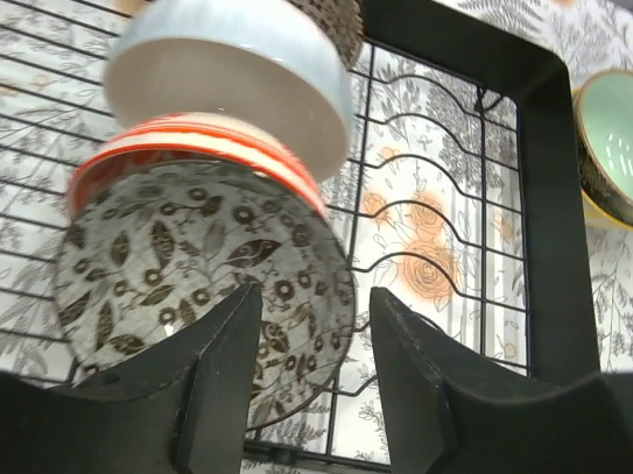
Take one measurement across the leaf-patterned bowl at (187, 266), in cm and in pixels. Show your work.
Actual size ≈ 11.4 cm
Opposite edges: (64, 238), (352, 328)
Size in the image = sqrt((352 - 64)^2 + (328 - 238)^2) = 302 px
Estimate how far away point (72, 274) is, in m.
0.176
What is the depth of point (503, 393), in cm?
6.5
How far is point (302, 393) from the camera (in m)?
0.190
